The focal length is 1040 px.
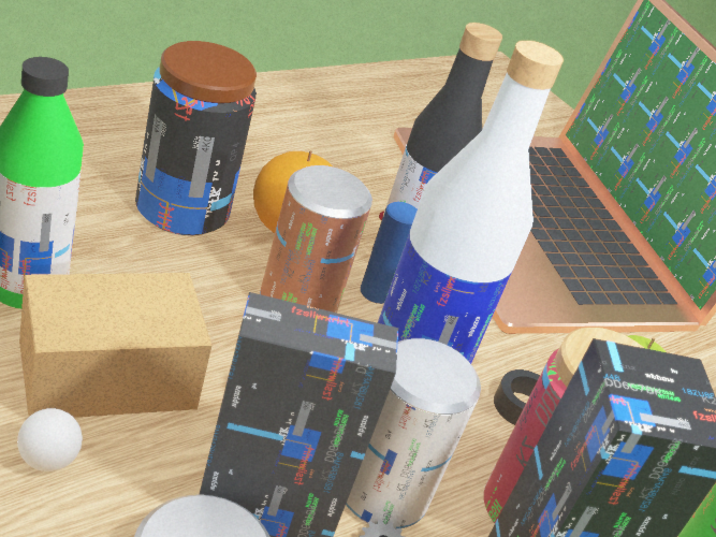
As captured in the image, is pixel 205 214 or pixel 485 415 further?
pixel 205 214

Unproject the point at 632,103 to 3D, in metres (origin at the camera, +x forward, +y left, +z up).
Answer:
(1.090, -0.288, 0.173)

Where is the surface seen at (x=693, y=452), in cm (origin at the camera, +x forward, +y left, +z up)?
(52.9, -17.1, -9.4)

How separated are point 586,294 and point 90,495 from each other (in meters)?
0.498

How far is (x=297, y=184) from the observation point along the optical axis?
780 mm

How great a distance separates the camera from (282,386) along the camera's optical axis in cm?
59.1

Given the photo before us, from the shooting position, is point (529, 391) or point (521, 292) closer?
point (529, 391)

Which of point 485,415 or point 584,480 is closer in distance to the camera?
point 584,480

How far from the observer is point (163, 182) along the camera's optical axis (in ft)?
2.824

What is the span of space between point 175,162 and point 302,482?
322 mm

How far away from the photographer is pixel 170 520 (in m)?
0.621

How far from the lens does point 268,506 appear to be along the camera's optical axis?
2.145ft

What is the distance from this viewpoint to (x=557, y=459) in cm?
58.9

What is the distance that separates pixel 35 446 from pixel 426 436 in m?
0.243

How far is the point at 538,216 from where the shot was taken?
1.047 m

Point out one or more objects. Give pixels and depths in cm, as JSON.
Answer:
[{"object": "bottle", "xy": [34, 183], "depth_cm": 70.9}, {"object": "cylinder", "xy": [388, 250], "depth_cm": 85.7}, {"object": "can", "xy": [414, 433], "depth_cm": 64.2}, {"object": "ball", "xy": [49, 439], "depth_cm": 64.5}]

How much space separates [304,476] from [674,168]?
56.7 centimetres

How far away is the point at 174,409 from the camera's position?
73.5 centimetres
